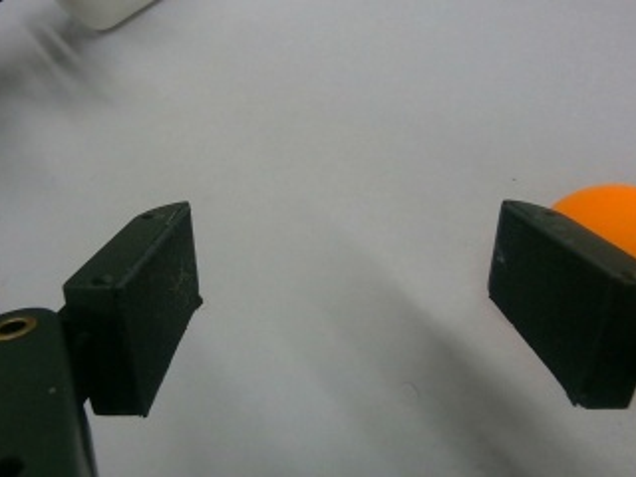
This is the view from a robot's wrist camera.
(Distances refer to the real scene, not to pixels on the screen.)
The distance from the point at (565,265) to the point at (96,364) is 83 millimetres.
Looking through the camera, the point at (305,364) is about 141 millimetres away.
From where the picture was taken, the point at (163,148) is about 232 millimetres away.
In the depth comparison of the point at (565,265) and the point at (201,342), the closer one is the point at (565,265).
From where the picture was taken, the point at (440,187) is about 168 millimetres away.
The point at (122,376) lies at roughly 70 millimetres from the camera.
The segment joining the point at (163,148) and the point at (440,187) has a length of 148 millimetres.
